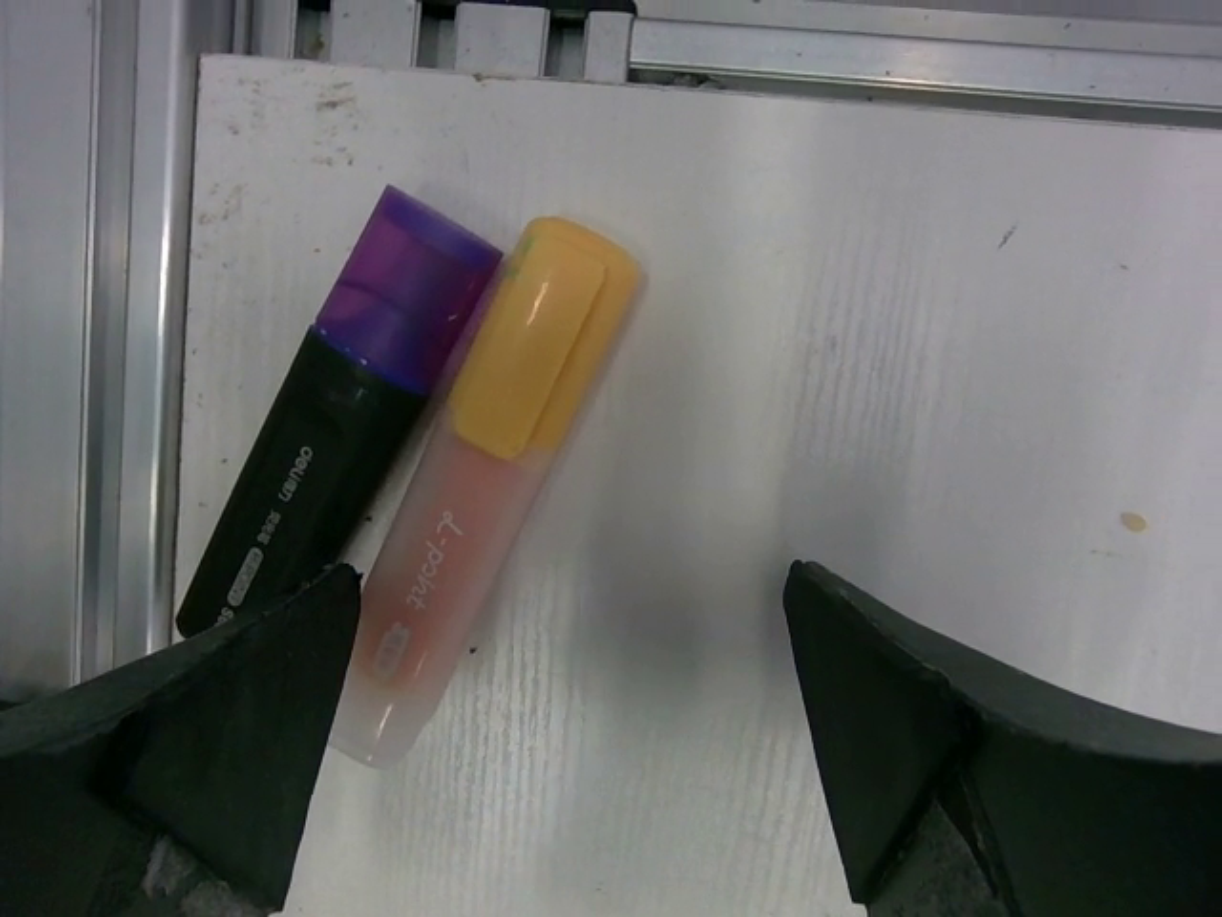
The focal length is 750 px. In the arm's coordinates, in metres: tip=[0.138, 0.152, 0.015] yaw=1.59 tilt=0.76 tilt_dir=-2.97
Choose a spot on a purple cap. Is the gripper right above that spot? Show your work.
Purple cap: at (417, 272)
Going straight down, the gripper lands at: (589, 577)
Offset right in the picture ≈ -0.030 m
Offset up in the picture ≈ 0.061 m
Picture right, in the arm's axes = (cos(yaw), sin(yaw)) = (cos(1.59), sin(1.59)) = (-0.019, 1.000)
Picture up, in the arm's axes = (-sin(yaw), cos(yaw)) = (-1.000, -0.019)
Move = offset right × picture right + offset up × picture up = -0.030 × (-0.019, 1.000) + 0.061 × (-1.000, -0.019) = (-0.060, -0.031) m
Goal = tip + move = (0.138, 0.152) + (-0.060, -0.031) = (0.078, 0.121) m
Length of the move = √((-0.060)² + (-0.031)²) = 0.068 m
Lined up (within 0.02 m)? 0.068 ≥ 0.02, so no
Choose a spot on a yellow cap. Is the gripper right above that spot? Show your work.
Yellow cap: at (569, 281)
Going straight down, the gripper lands at: (589, 577)
Offset right in the picture ≈ -0.001 m
Offset up in the picture ≈ 0.059 m
Picture right, in the arm's axes = (cos(yaw), sin(yaw)) = (cos(1.59), sin(1.59)) = (-0.019, 1.000)
Picture up, in the arm's axes = (-sin(yaw), cos(yaw)) = (-1.000, -0.019)
Move = offset right × picture right + offset up × picture up = -0.001 × (-0.019, 1.000) + 0.059 × (-1.000, -0.019) = (-0.059, -0.002) m
Goal = tip + move = (0.138, 0.152) + (-0.059, -0.002) = (0.079, 0.150) m
Length of the move = √((-0.059)² + (-0.002)²) = 0.059 m
Lined up (within 0.02 m)? 0.059 ≥ 0.02, so no
